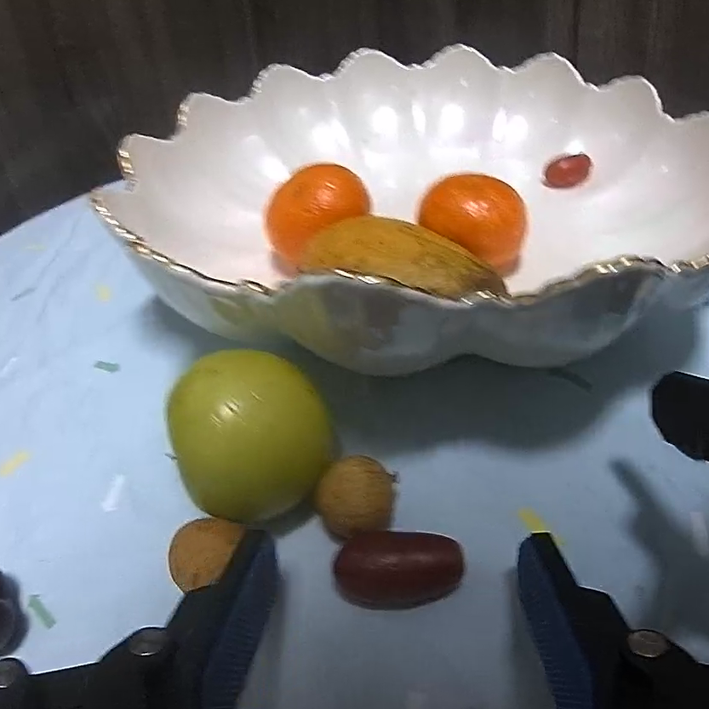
> Ignoring the half of the frame that the small red date at (565, 170) is missing from, which half remains to look at, left or right?
right
> When the wrist drifts left in the image from above the red oblong fruit at (385, 569), is it going away from or toward the small red date at (565, 170)?
away from
> Were the two exactly the same model, which would appear tinier in this gripper's view, the speckled yellow mango at (400, 251) or the small red date at (565, 170)?
the small red date
> In a top-to-bottom list of what's in the photo, would the red oblong fruit at (385, 569) be placed ahead of the small red date at (565, 170)?
no
> Someone ordered these by distance from the lens, farthest first: the small red date at (565, 170), then the red oblong fruit at (385, 569). Is that correct or wrong?
correct
